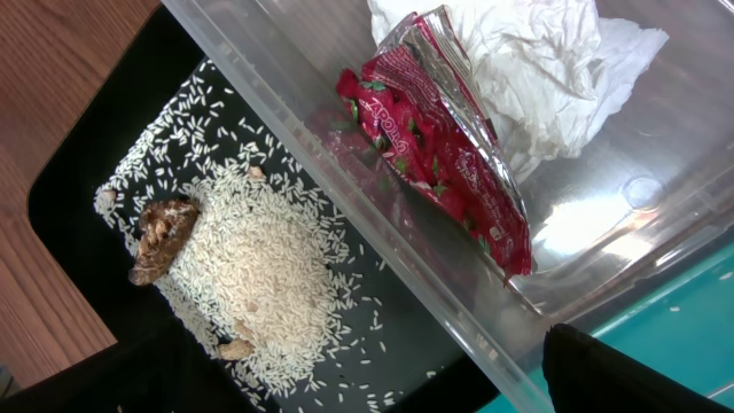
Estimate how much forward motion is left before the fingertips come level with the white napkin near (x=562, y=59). 10.5 cm.
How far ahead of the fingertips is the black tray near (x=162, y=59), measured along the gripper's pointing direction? 17.4 cm.
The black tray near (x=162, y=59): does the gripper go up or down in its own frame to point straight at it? Up.
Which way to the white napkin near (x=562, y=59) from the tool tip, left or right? Right.
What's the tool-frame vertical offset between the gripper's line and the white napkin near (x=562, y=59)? 5.9 cm up.
